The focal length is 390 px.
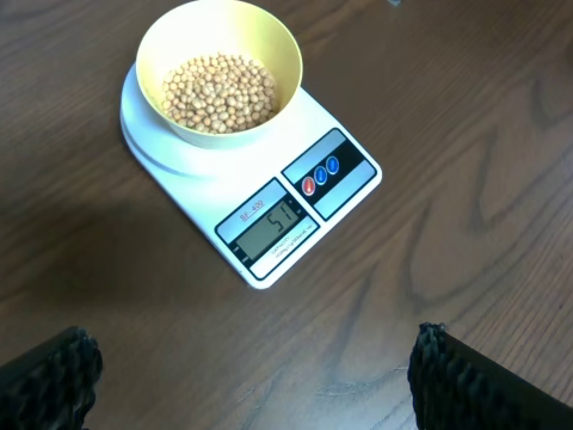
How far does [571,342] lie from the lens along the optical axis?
0.336m

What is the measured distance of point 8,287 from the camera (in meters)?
0.286

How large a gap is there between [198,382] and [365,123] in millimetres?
272

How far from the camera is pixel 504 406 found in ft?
0.226

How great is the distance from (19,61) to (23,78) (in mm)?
21

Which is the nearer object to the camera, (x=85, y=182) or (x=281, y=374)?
(x=281, y=374)

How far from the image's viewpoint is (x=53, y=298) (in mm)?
289

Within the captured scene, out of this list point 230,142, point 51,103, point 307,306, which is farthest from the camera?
point 51,103

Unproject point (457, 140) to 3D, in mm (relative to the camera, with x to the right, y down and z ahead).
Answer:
(165, -72, 387)

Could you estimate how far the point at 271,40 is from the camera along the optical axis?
30.9cm

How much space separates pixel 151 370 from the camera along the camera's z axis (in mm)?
283

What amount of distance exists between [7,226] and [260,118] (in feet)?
0.739

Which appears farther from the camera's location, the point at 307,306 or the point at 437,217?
the point at 437,217

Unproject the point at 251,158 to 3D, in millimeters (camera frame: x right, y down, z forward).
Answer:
(-30, -47, 320)

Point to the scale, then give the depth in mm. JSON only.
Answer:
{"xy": [269, 215], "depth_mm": 314}

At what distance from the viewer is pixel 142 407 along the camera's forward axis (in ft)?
0.898

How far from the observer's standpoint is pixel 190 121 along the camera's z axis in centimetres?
29.6

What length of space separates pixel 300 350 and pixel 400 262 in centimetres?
11.4
